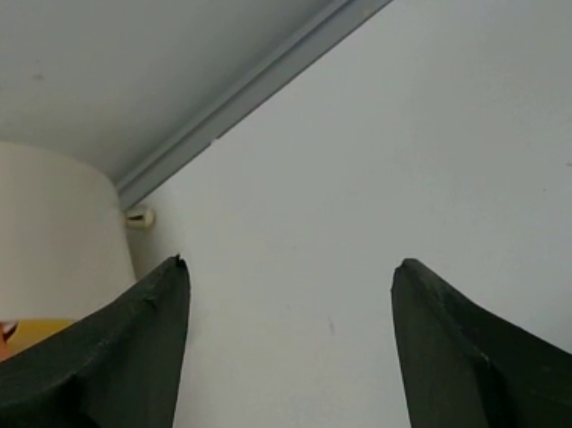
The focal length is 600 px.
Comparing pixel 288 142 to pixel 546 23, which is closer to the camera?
pixel 546 23

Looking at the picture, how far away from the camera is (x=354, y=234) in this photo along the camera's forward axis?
46.2cm

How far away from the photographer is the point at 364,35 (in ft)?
1.595

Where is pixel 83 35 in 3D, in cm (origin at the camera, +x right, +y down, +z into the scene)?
(-17.8, -15.7, 52.5)

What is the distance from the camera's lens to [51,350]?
0.090 m

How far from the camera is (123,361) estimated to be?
0.090 meters

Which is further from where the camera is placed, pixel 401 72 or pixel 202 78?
pixel 202 78

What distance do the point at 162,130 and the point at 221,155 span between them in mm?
116

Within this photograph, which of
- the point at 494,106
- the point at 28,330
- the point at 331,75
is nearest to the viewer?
the point at 494,106

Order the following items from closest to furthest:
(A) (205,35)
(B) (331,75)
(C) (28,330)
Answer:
1. (C) (28,330)
2. (B) (331,75)
3. (A) (205,35)

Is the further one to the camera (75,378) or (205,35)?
(205,35)

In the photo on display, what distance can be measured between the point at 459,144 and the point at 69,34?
0.344 metres

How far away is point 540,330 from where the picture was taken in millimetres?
360

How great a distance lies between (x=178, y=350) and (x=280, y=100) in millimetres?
428

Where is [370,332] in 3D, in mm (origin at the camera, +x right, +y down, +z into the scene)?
(61, 85, 438)

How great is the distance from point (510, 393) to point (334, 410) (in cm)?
39.8

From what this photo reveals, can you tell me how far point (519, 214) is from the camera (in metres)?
0.379

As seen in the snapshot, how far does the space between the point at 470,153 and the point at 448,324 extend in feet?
1.085

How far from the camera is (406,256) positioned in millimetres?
429

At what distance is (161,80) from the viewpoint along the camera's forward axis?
0.593m

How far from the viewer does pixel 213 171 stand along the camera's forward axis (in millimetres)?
583

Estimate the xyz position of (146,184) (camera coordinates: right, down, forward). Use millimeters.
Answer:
(-153, -33, 664)

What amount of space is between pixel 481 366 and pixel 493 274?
32.2cm
